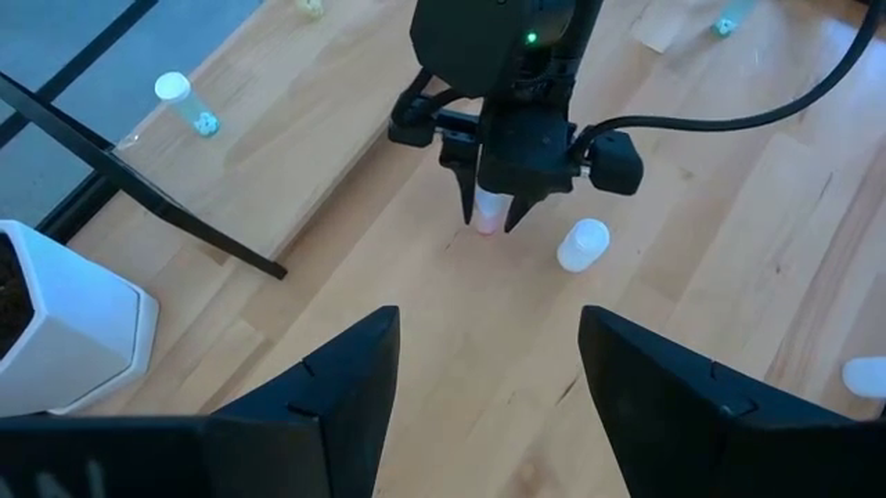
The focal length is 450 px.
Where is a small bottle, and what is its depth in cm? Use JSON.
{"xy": [173, 91], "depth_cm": 37.1}
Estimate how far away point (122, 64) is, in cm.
154.0
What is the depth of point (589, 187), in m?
0.453
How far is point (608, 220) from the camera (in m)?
0.442
